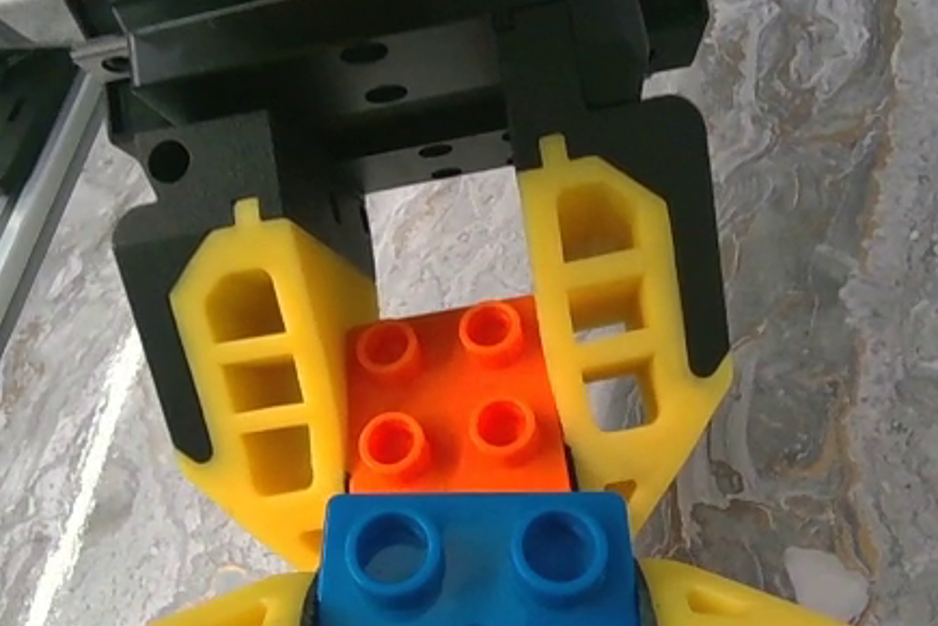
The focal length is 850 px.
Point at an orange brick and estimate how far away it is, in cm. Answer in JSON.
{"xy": [449, 396], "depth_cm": 12.6}
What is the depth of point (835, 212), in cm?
24.0
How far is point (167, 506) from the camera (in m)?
0.27
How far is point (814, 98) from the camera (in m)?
0.26
